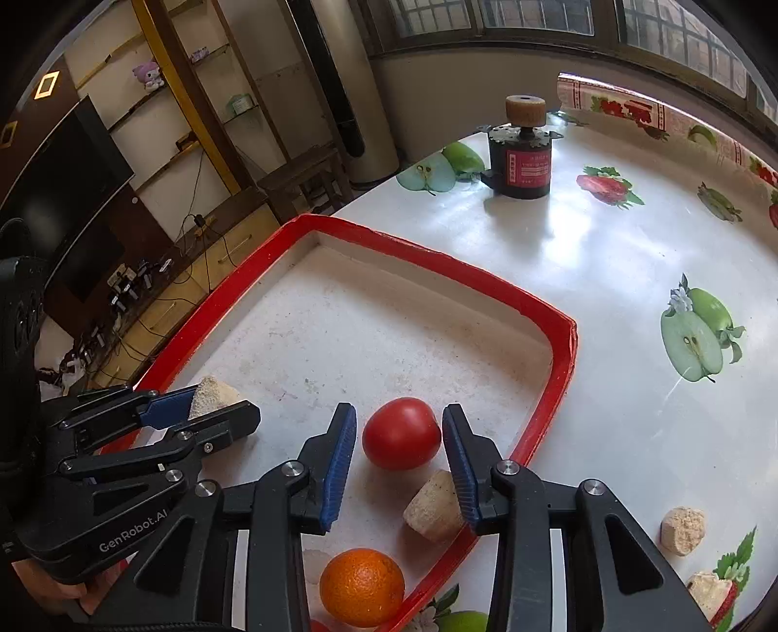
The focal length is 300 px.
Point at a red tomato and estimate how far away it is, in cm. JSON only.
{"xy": [400, 432], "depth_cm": 11.6}
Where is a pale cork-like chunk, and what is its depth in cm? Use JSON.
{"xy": [432, 506], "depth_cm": 10.3}
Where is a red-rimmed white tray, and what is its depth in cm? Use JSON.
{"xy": [437, 265], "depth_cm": 16.7}
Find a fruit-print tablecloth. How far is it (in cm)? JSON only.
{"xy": [632, 272], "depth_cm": 16.5}
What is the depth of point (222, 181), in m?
1.496
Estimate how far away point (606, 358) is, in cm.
14.0
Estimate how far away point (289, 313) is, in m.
0.196
